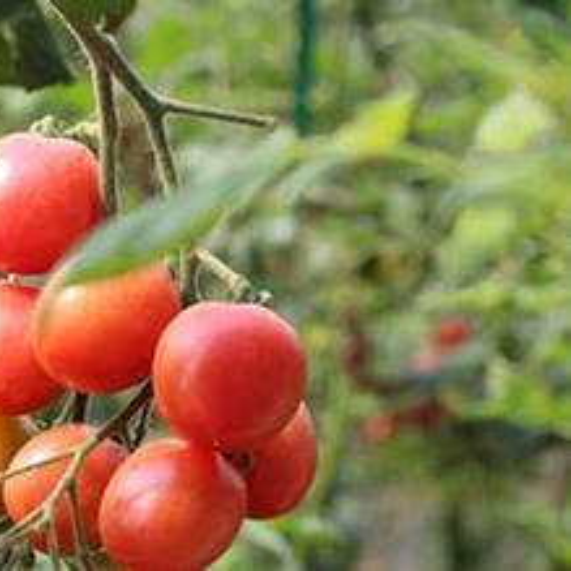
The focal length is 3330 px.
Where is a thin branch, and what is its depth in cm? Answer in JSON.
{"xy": [74, 468], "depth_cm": 67.5}
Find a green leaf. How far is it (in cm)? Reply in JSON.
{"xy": [178, 215], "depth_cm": 54.3}
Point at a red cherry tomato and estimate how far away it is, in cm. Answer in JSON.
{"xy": [228, 374], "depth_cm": 65.9}
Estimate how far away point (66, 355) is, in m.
0.673
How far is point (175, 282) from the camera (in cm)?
69.2
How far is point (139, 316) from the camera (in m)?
0.675
